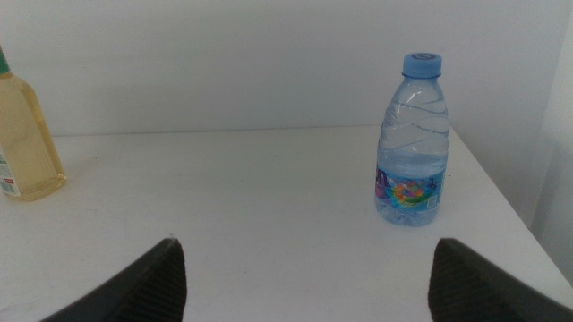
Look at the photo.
1. How far is the blue cap at (423,63) from the fingertips, broken down into sideways, up-down and forward-back in centimeters? Digits only. Positive means right and up and forward.
[10.3, 3.1, 23.8]
2. Where is the bottle at (414,129) left-right relative to the gripper fingers, and how far in centimeters? Digits only. Count right as positive.
10.5
